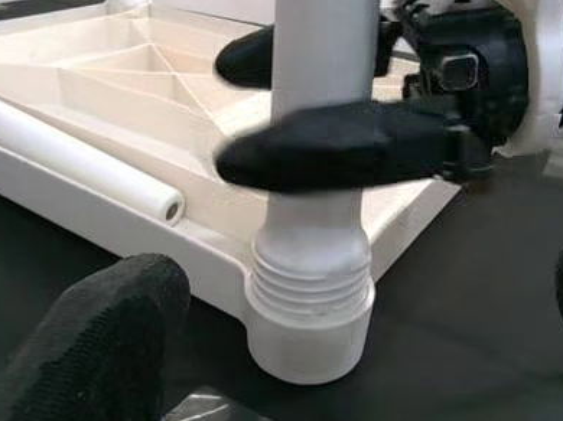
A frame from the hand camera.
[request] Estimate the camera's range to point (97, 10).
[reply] around 0.646 meters
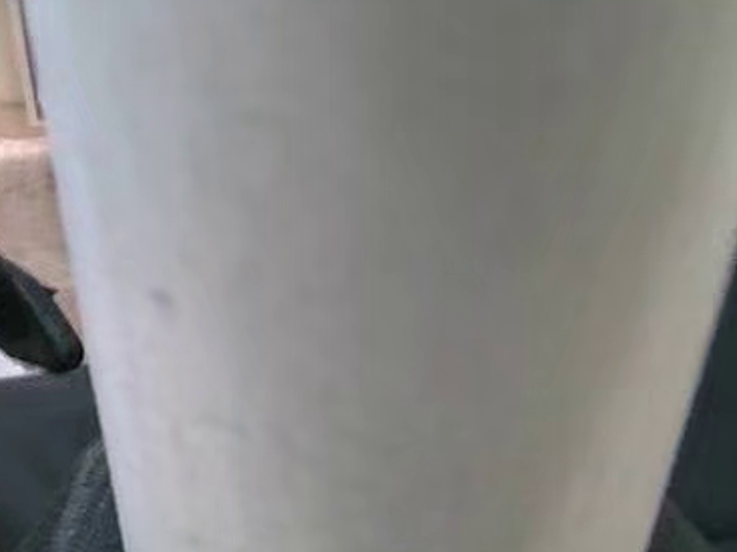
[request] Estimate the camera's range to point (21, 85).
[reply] around 0.785 meters
